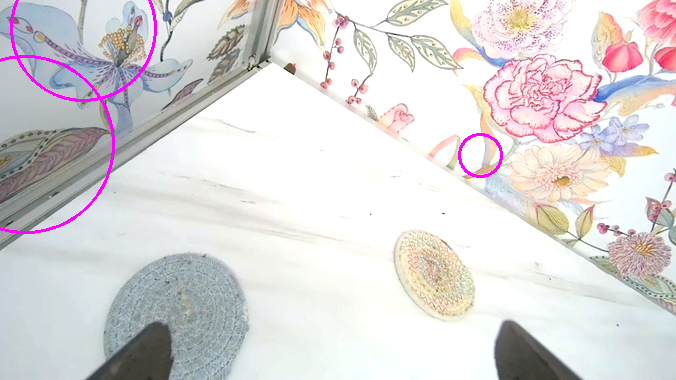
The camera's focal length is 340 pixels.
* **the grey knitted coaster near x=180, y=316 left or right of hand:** Left.
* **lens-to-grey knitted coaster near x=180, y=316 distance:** 0.273 m.
